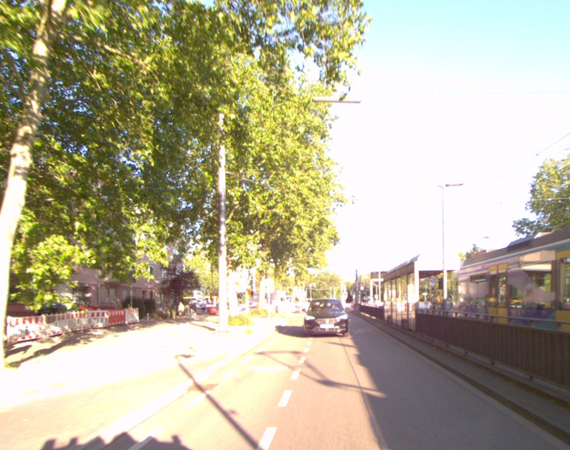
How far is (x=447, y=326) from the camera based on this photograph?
922 centimetres

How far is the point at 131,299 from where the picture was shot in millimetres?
33477

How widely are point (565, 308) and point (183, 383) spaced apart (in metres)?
8.85

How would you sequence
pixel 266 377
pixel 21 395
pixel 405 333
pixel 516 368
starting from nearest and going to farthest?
pixel 516 368, pixel 21 395, pixel 266 377, pixel 405 333

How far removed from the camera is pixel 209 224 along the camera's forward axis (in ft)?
80.9

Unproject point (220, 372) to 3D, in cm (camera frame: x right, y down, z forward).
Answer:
(-150, 350, 893)

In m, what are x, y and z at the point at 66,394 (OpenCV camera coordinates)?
(-3.77, 2.96, 6.70)

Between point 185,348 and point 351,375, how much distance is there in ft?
25.8

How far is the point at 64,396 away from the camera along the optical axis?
6392 millimetres

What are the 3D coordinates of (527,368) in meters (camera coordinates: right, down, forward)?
(3.65, 2.10, 5.19)

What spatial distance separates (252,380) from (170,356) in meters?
4.10

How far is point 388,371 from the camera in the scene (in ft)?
26.8

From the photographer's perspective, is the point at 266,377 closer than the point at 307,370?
Yes

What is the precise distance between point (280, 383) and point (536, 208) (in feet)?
159

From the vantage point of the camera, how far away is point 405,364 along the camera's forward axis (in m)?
8.85

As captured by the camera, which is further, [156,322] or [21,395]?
[156,322]

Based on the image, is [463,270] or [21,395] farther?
[463,270]

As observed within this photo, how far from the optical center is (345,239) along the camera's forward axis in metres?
35.5

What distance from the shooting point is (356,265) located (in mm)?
48317

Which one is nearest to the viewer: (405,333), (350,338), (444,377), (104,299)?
(444,377)

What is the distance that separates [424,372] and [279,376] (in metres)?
3.19

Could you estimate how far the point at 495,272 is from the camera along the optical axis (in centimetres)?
1255

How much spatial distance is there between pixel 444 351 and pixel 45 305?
10180mm
